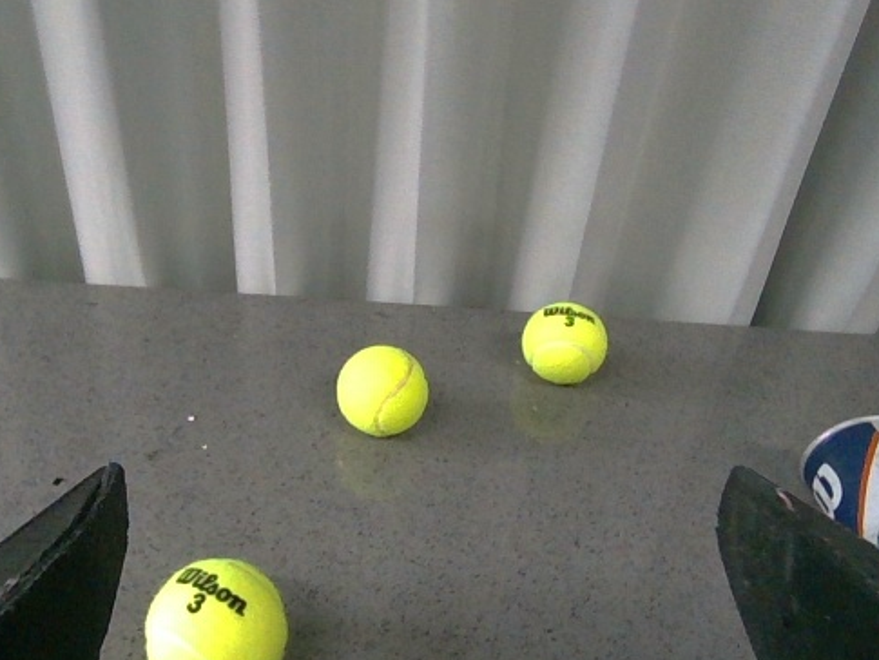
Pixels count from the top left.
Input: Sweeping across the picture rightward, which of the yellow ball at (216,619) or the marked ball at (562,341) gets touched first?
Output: the yellow ball
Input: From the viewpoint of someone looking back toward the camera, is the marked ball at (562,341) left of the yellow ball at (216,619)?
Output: yes
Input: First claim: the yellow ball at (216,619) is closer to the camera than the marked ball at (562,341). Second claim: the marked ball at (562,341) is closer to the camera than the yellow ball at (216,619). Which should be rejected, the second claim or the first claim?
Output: the second claim
